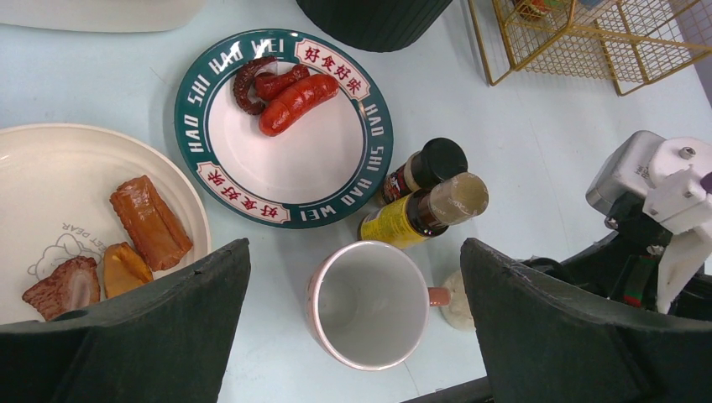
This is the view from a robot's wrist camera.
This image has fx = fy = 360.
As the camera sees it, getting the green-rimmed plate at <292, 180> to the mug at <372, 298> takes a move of 7.3cm right, 10.0cm down and 3.9cm back.
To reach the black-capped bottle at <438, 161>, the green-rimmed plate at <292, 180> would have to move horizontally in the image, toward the right.
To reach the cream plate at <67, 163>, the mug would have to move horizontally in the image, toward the left.
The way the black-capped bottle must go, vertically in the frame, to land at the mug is down.
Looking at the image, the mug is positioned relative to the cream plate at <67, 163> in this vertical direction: down.
